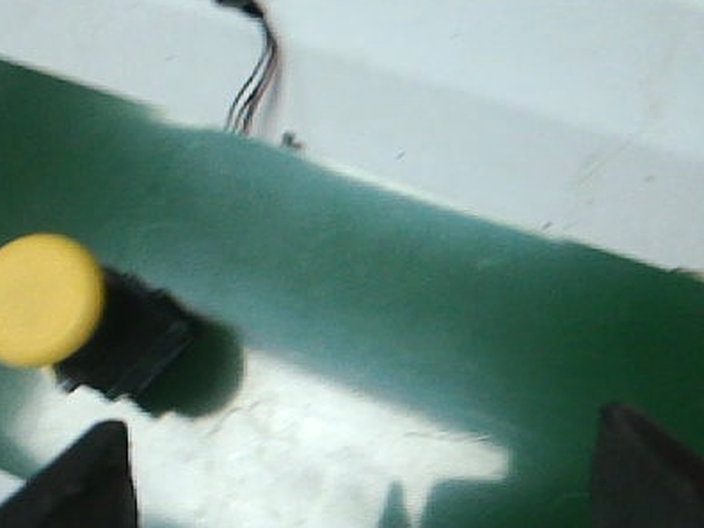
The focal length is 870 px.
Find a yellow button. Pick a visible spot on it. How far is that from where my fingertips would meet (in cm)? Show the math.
Where the fingertips would meet: at (381, 481), depth: about 11.7 cm
Yellow button: at (38, 288), depth: about 23.7 cm
Forward = object depth - fingertip depth = 23.7 - 11.7 = 12.0 cm
Right of the fingertips: about -9.0 cm
Down from the fingertips: about -1.9 cm
Distance = sqrt(forward^2 + right^2 + down^2) = sqrt(12.0^2 + (-9.0)^2 + (-1.9)^2) = 15.1 cm
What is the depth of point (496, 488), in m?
0.28
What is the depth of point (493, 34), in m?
0.41
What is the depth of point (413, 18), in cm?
41.3
